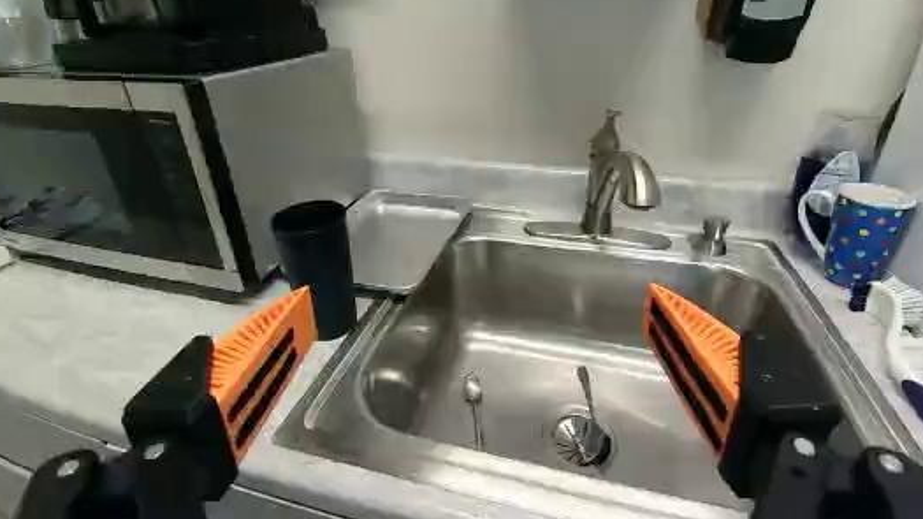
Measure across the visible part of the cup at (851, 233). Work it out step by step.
Actual span ≈ 14.9 cm
Edges: (829, 278), (876, 185)
Apparent span = √((876 − 829)² + (278 − 185)²) = 104 px
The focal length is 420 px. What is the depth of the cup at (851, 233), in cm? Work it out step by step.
Distance = focal length × actual span ÷ apparent span = 420 × 14.9 ÷ 104 = 60.2 cm
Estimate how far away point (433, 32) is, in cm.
79.3
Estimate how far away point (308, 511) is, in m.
0.388
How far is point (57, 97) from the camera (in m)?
0.512
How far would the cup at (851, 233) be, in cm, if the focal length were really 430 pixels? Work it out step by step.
Distance = focal length × actual span ÷ apparent span = 430 × 14.9 ÷ 104 = 61.6 cm
